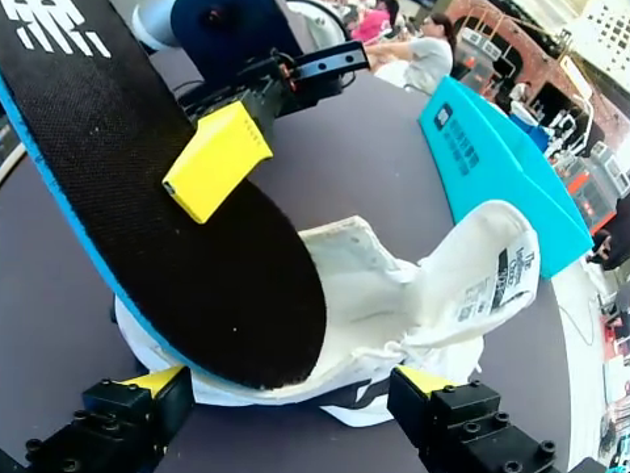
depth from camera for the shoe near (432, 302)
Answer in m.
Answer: 0.148 m
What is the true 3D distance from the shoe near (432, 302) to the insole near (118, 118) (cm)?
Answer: 16.8 cm
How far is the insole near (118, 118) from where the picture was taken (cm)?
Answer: 5.9 cm
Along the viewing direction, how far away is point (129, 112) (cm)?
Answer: 6.2 cm
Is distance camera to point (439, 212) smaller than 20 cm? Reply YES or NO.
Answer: NO
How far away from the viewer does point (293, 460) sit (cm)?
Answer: 15.4 cm
